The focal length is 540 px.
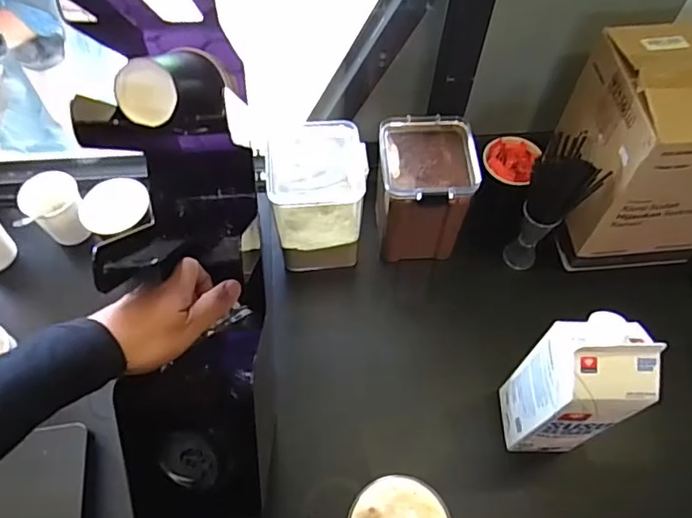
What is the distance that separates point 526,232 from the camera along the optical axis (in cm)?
67.7

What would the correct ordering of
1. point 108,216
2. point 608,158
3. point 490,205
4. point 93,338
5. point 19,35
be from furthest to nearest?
point 19,35 → point 490,205 → point 108,216 → point 608,158 → point 93,338

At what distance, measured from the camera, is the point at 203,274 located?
504mm

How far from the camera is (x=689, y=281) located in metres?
0.693

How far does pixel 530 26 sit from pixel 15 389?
0.641 metres

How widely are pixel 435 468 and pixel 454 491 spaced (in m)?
0.032

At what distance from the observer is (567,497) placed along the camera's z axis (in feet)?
1.941

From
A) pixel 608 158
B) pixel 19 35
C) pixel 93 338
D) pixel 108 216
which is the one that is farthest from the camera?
pixel 19 35

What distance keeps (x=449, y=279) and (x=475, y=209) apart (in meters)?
0.103

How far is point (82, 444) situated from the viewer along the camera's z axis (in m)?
0.578

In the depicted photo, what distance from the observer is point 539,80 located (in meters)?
0.733

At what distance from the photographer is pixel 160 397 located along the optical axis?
1.680ft

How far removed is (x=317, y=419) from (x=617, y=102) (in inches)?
18.81

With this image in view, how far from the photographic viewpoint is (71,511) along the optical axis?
0.546 m

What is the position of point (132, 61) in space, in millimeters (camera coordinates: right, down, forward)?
(-178, -164, 461)

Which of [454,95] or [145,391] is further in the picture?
[454,95]

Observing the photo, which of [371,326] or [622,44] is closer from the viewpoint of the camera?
[622,44]

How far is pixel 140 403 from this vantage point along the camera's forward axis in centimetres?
50.5

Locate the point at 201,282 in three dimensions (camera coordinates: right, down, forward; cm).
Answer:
(-13.2, 2.2, 50.2)

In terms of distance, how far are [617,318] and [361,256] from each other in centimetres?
35.9

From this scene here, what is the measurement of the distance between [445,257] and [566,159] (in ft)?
0.650

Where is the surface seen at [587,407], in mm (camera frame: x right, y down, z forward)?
(203, 126, 446)

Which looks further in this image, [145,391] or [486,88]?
[486,88]
